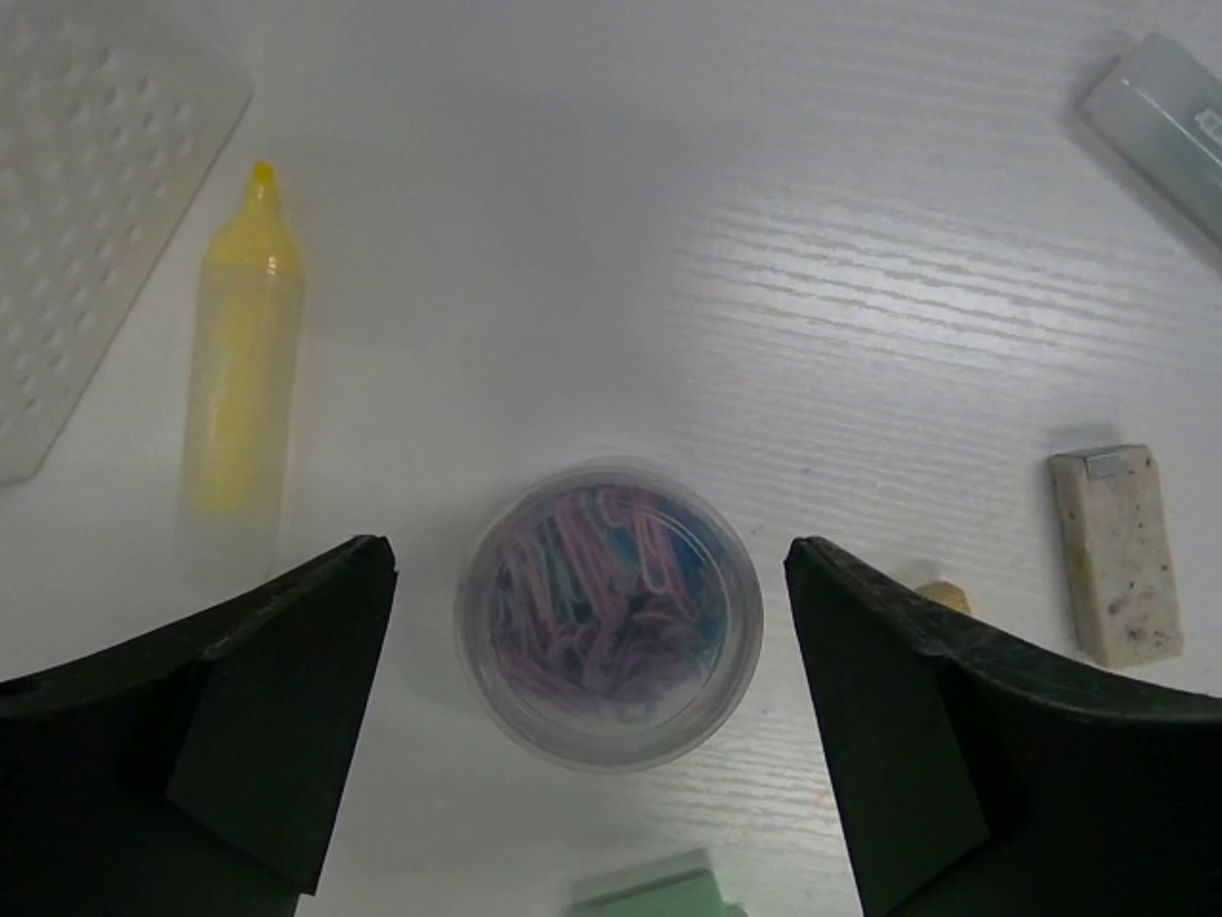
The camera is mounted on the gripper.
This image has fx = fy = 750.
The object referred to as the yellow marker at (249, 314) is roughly 10.2 cm long.
